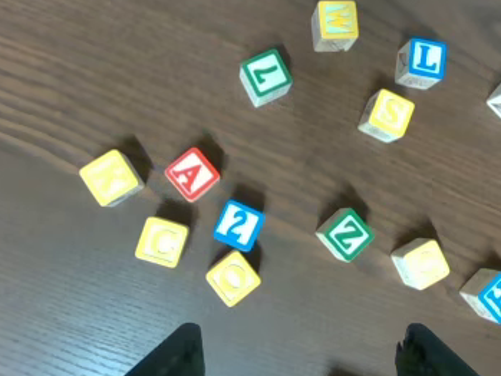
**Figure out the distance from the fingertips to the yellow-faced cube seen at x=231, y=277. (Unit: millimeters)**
Measured from the fingertips, the yellow-faced cube seen at x=231, y=277 is 246 millimeters away.

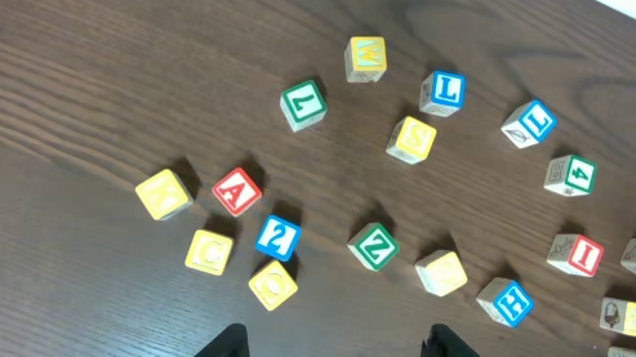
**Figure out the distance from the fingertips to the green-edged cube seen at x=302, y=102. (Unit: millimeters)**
Measured from the fingertips, the green-edged cube seen at x=302, y=102 is 281 millimeters away.

